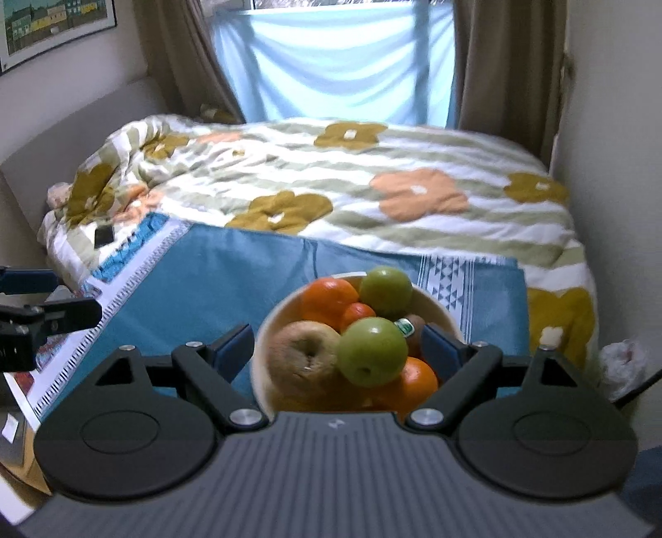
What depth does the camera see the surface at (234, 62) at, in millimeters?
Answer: 1464
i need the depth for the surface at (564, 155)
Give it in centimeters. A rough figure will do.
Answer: 97
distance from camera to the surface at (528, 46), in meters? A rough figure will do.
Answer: 0.89
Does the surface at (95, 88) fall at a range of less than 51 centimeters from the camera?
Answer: no
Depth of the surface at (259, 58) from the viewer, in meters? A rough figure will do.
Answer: 1.42
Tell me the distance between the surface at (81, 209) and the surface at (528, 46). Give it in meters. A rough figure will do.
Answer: 1.95
